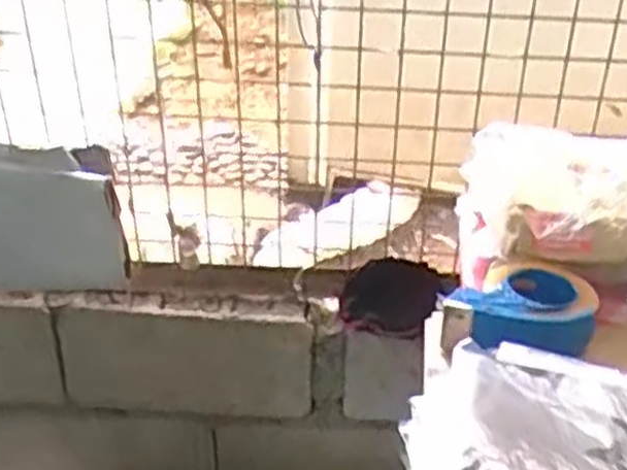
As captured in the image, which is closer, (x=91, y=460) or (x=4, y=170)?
(x=4, y=170)

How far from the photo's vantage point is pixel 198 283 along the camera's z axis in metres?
1.263

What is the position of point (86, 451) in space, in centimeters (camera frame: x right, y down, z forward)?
(-38.4, 36.8, 137.9)

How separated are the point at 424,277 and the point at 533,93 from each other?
0.319 metres

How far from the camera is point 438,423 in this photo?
706mm

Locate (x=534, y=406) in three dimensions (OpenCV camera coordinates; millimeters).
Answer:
(192, 149, 685)

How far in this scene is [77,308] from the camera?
4.042 feet

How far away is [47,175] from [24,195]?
47mm

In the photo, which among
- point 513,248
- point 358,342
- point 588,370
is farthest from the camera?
point 358,342

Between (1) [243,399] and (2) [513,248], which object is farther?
(1) [243,399]

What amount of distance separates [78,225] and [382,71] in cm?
47.5

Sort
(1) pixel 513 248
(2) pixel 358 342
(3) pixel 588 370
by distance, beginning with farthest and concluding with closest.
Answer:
(2) pixel 358 342
(1) pixel 513 248
(3) pixel 588 370

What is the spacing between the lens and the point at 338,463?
136.6 centimetres

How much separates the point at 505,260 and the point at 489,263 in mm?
43

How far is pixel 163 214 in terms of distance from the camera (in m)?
1.238

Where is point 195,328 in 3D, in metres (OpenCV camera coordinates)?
(-0.180, 0.143, 1.238)

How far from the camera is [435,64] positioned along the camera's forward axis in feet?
3.478

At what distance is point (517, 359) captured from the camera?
75.5cm

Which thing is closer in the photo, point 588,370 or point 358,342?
point 588,370

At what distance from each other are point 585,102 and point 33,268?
81.5 cm

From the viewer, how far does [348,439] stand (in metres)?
1.345

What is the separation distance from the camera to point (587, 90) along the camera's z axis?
1.059m

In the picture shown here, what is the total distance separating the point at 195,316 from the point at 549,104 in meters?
0.606
